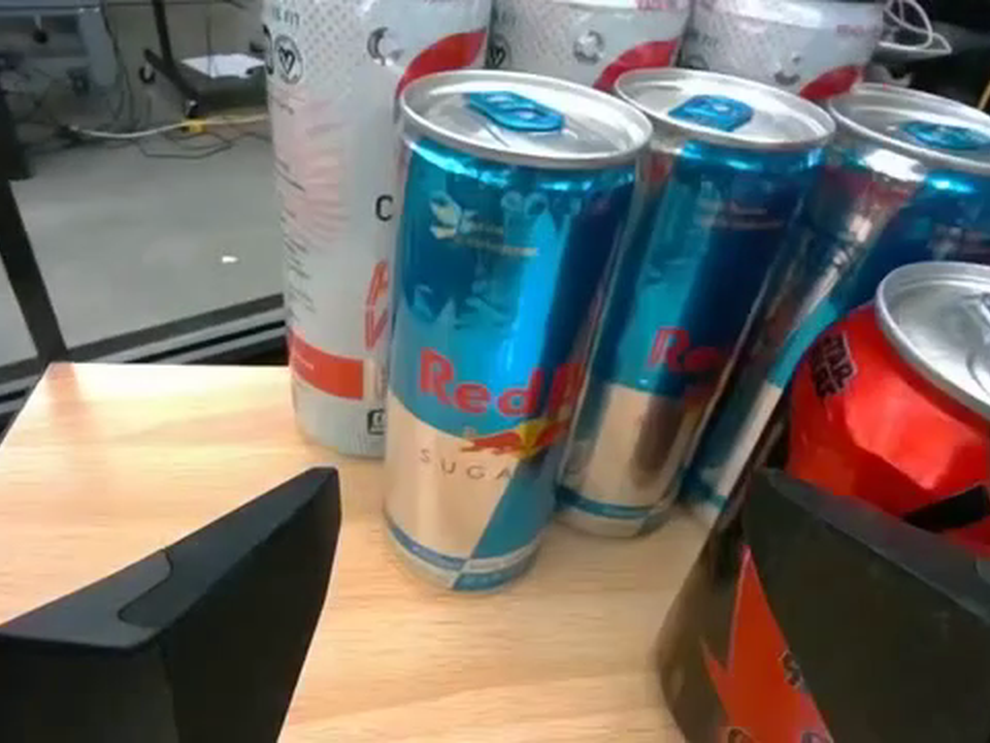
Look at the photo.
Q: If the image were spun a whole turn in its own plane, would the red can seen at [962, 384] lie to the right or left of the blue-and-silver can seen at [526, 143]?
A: right
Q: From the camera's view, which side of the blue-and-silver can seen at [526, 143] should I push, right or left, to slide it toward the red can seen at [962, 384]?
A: left
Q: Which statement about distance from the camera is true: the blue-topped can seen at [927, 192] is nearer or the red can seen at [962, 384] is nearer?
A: the red can is nearer
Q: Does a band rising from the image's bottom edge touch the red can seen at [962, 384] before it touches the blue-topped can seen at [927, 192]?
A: yes
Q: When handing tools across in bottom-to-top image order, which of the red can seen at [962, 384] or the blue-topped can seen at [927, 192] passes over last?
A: the blue-topped can
